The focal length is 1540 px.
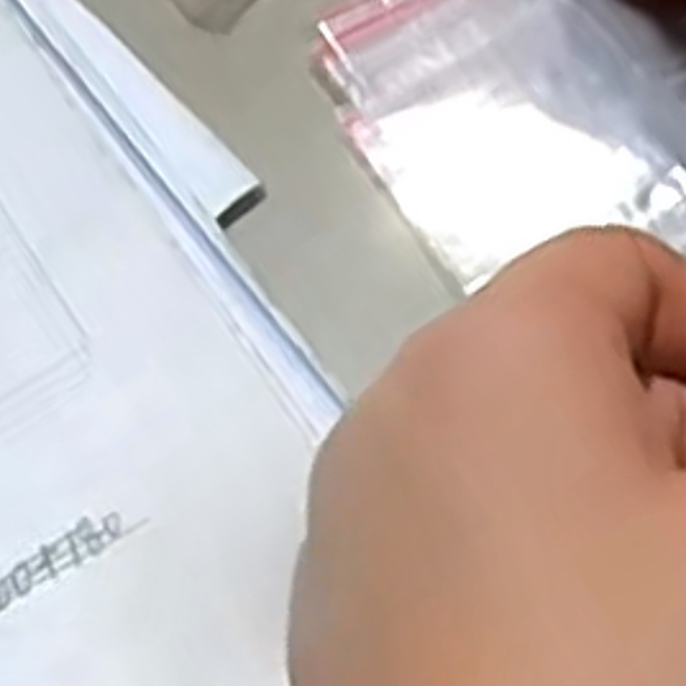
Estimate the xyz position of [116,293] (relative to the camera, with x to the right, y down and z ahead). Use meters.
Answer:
(-0.041, -0.009, 0.288)

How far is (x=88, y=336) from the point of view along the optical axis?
28.5 cm

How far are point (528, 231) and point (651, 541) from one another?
0.13 meters

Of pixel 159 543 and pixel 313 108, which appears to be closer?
pixel 159 543

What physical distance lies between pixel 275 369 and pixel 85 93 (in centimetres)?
7.8

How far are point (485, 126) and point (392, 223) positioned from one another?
29 millimetres

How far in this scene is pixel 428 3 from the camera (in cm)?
31.9

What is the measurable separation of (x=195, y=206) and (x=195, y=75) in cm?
3.7

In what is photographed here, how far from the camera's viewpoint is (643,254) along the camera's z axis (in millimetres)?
229

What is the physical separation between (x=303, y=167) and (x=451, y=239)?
0.04 metres

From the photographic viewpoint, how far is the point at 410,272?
29.1 cm

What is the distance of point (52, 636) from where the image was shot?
25.6 cm

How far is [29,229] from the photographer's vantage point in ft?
0.98

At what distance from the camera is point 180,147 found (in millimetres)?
311

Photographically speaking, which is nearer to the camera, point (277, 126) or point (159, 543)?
point (159, 543)

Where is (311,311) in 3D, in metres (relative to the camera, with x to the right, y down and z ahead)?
(-0.006, -0.006, 0.290)

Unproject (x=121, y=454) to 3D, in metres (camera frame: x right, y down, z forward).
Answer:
(-0.038, 0.019, 0.272)

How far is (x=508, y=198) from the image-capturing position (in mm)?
296

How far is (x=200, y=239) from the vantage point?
295 millimetres

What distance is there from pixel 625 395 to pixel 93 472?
115 millimetres
